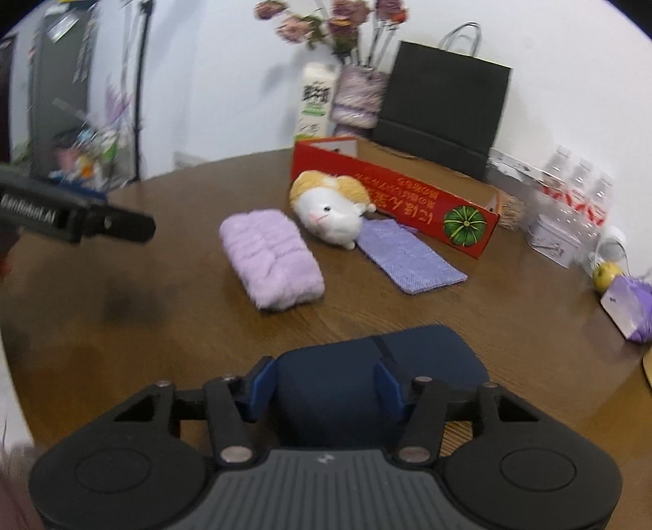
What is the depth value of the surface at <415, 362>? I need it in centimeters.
17.0 centimeters
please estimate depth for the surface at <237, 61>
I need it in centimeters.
77.9 centimeters
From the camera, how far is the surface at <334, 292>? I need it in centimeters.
26.0 centimeters
